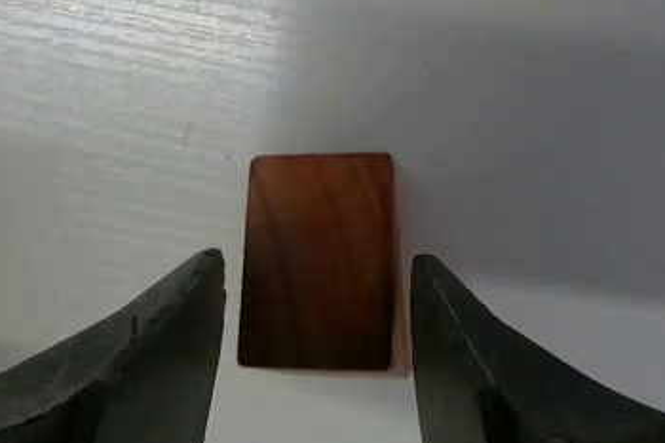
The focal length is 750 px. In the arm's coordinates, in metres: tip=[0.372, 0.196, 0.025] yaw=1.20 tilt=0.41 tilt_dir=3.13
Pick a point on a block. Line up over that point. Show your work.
Block: pixel (320, 259)
Where the gripper would land: (315, 271)
Offset right in the image ≈ 0.002 m
Offset up in the image ≈ 0.008 m
Image right, in the arm's axes = (cos(yaw), sin(yaw)) = (cos(1.20), sin(1.20)) = (0.362, 0.932)
Image up, in the arm's axes = (-sin(yaw), cos(yaw)) = (-0.932, 0.362)
Move = offset right × image right + offset up × image up = 0.002 × (0.362, 0.932) + 0.008 × (-0.932, 0.362) = (-0.007, 0.005) m
Target = tip + move = (0.372, 0.196) + (-0.007, 0.005) = (0.365, 0.201) m
Distance to move = √((-0.007)² + 0.005²) = 0.009 m
Lined up before moving (within 0.02 m)? 0.009 < 0.02, so yes
